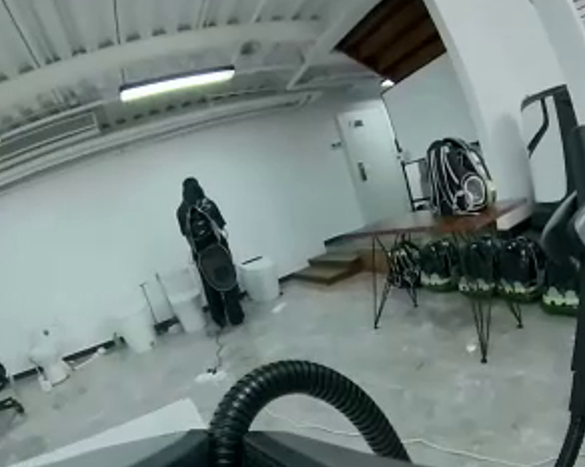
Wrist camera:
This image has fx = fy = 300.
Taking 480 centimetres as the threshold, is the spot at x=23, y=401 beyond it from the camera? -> no
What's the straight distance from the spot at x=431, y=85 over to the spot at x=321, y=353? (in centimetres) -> 281.9 centimetres
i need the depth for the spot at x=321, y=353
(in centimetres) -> 203.9 centimetres
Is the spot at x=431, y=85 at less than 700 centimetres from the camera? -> yes
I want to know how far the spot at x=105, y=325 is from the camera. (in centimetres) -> 321.3 centimetres
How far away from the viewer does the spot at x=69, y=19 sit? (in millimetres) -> 1640 millimetres
